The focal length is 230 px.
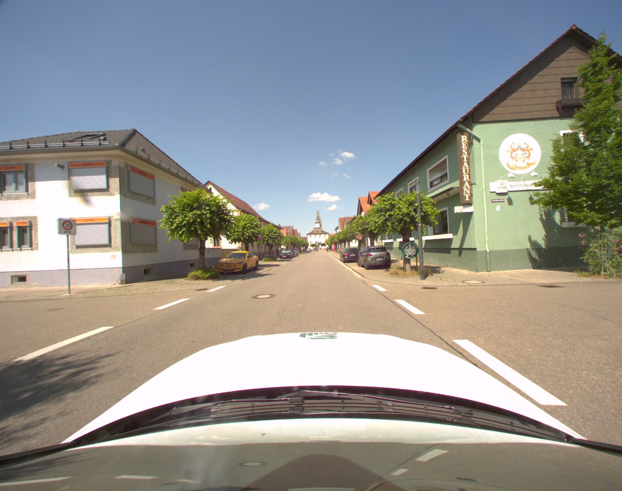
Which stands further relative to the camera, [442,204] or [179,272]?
[179,272]

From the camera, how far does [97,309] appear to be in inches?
267

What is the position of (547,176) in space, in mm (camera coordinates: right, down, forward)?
(11364, -3256, 11415)

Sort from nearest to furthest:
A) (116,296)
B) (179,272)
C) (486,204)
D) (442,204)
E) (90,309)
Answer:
(90,309)
(116,296)
(486,204)
(442,204)
(179,272)

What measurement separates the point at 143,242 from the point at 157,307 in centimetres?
878

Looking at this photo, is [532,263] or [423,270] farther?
[532,263]

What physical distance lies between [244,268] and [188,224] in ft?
17.6

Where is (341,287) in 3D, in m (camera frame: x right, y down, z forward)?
(0.98, 1.62, 8.71)

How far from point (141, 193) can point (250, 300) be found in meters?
11.2

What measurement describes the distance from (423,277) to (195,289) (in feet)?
34.0

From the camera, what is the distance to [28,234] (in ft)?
40.6

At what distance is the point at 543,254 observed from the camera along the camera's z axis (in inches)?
447

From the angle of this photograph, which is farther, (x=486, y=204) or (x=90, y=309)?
(x=486, y=204)

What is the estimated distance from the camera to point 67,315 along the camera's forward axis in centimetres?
615

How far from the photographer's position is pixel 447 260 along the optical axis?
14.3 meters

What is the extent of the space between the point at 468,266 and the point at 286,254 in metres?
28.6

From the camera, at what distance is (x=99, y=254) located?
1199 cm

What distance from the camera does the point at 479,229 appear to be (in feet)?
37.7

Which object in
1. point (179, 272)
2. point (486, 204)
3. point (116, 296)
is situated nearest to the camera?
point (116, 296)

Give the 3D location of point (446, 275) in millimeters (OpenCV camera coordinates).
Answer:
(6464, 1519, 11495)

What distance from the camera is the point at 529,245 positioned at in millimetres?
11392

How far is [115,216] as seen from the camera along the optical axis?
12.0m

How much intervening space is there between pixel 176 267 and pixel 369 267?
13.5 metres
